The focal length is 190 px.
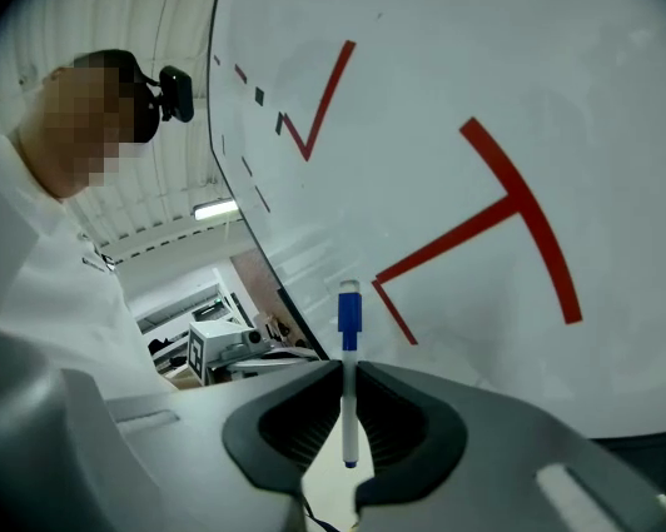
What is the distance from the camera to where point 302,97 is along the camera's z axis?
143 mm

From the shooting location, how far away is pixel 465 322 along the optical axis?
4.65 inches

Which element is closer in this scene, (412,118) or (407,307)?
(412,118)

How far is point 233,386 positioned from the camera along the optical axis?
0.221ft

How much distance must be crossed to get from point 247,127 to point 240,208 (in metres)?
0.29

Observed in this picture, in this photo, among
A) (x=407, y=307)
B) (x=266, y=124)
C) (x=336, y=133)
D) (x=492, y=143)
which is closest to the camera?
(x=492, y=143)

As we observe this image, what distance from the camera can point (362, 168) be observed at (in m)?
0.13

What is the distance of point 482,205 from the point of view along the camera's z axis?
0.08m

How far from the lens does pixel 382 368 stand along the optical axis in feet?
0.31

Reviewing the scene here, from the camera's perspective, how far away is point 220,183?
2031 mm

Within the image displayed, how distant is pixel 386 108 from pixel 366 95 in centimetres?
1.9

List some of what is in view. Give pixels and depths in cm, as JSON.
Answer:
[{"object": "blue cap", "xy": [351, 316], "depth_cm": 11.4}]

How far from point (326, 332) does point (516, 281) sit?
1.172ft

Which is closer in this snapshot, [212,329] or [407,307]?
[407,307]

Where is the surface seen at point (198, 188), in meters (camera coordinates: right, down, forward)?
(-1.580, -0.894, 1.890)

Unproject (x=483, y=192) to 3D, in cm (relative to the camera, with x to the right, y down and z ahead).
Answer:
(7.7, -3.9, 7.7)

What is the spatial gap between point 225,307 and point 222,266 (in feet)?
12.91

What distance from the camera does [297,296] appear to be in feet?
1.43
